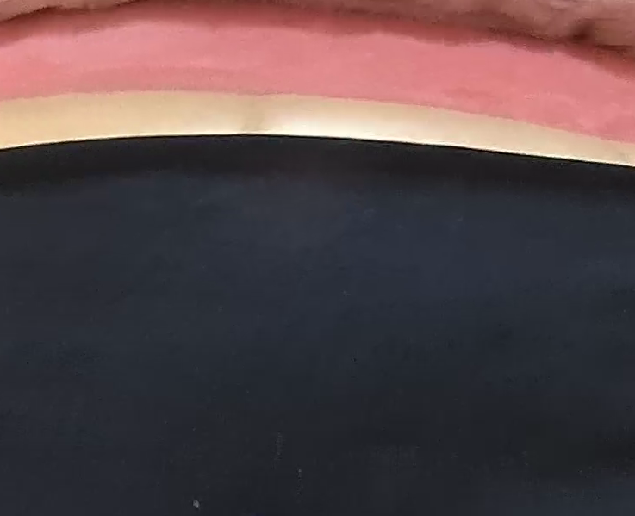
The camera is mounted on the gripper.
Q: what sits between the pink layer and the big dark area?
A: a shiny gold-cream band
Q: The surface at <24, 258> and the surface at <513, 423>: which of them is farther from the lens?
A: I'd go with the surface at <24, 258>.
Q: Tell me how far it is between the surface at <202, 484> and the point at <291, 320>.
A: ~54 millimeters
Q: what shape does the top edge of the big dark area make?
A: a gentle arch
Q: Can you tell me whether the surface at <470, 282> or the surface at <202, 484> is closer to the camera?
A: The surface at <202, 484>, I think.
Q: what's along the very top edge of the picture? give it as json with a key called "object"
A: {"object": "soft brownish-pink material"}
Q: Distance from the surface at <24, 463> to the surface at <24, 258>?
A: It's about 76 millimeters.
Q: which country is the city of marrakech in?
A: morocco
